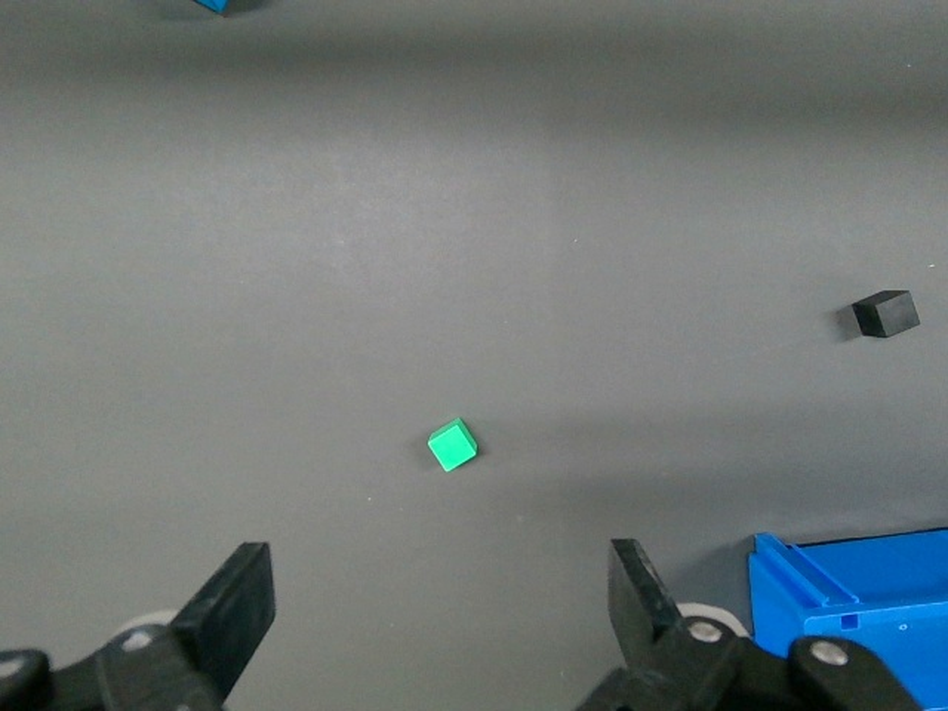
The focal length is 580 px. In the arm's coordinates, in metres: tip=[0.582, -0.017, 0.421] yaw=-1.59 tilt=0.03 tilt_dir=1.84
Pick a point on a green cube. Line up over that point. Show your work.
Green cube: at (454, 445)
Spot straight below the gripper: (481, 382)
Error right in the image ≈ -0.028 m
Error up in the image ≈ -0.059 m
Image right, in the arm's axes = (cos(yaw), sin(yaw)) = (cos(-1.59), sin(-1.59)) = (-0.019, -1.000)
Image up, in the arm's axes = (-sin(yaw), cos(yaw)) = (1.000, -0.019)
Move = error right · image right + error up · image up = -0.028 · (-0.019, -1.000) + (-0.059) · (1.000, -0.019) = (-0.058, 0.029) m
Target = tip + move = (0.582, -0.017) + (-0.058, 0.029) = (0.524, 0.012) m
Distance to move = √((-0.058)² + 0.029²) = 0.065 m
Lined up already (within 0.02 m)? 0.065 ≥ 0.02, so no
